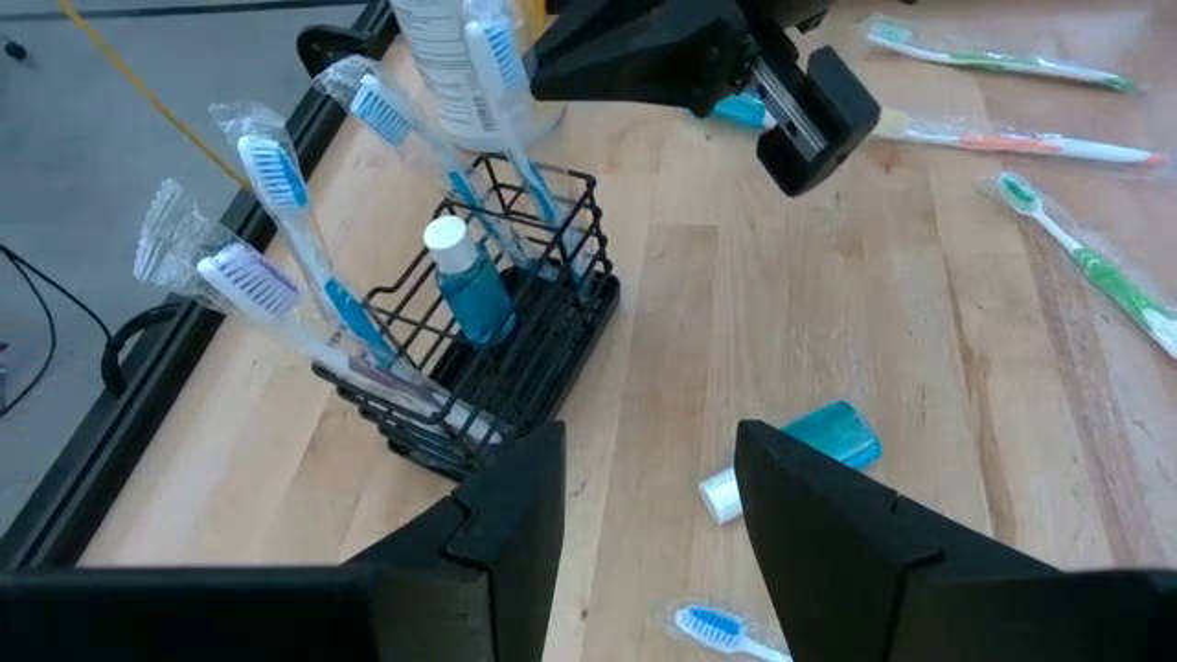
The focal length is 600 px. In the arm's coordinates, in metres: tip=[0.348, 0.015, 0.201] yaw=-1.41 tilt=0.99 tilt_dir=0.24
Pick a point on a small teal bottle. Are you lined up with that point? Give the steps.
Small teal bottle: at (471, 287)
Going straight down, the gripper lands at: (674, 641)
Offset right in the image: about -0.094 m
Offset up in the image: about 0.163 m
Image right, in the arm's axes = (cos(yaw), sin(yaw)) = (cos(-1.41), sin(-1.41)) = (0.160, -0.987)
Image up, in the arm's axes = (-sin(yaw), cos(yaw)) = (0.987, 0.160)
Move = offset right * image right + offset up * image up = -0.094 * (0.160, -0.987) + 0.163 * (0.987, 0.160) = (0.146, 0.119) m
New position = tip + move = (0.348, 0.015) + (0.146, 0.119) = (0.494, 0.134) m
Distance to move = sqrt(0.146^2 + 0.119^2) = 0.188 m
Lined up (within 0.02 m)? 0.188 >= 0.02, so no
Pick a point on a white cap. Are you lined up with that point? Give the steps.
White cap: at (451, 247)
Going straight down, the gripper lands at: (674, 641)
Offset right in the image: about -0.095 m
Offset up in the image: about 0.162 m
Image right, in the arm's axes = (cos(yaw), sin(yaw)) = (cos(-1.41), sin(-1.41)) = (0.160, -0.987)
Image up, in the arm's axes = (-sin(yaw), cos(yaw)) = (0.987, 0.160)
Move = offset right * image right + offset up * image up = -0.095 * (0.160, -0.987) + 0.162 * (0.987, 0.160) = (0.145, 0.120) m
New position = tip + move = (0.348, 0.015) + (0.145, 0.120) = (0.493, 0.135) m
Distance to move = sqrt(0.145^2 + 0.120^2) = 0.188 m
Lined up (within 0.02 m)? 0.188 >= 0.02, so no
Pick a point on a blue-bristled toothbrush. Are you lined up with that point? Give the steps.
Blue-bristled toothbrush: at (497, 61)
Going straight down, the gripper lands at: (674, 641)
Offset right in the image: about -0.049 m
Offset up in the image: about 0.171 m
Image right, in the arm's axes = (cos(yaw), sin(yaw)) = (cos(-1.41), sin(-1.41)) = (0.160, -0.987)
Image up, in the arm's axes = (-sin(yaw), cos(yaw)) = (0.987, 0.160)
Move = offset right * image right + offset up * image up = -0.049 * (0.160, -0.987) + 0.171 * (0.987, 0.160) = (0.161, 0.076) m
New position = tip + move = (0.348, 0.015) + (0.161, 0.076) = (0.509, 0.091) m
Distance to move = sqrt(0.161^2 + 0.076^2) = 0.178 m
Lined up (within 0.02 m)? 0.178 >= 0.02, so no
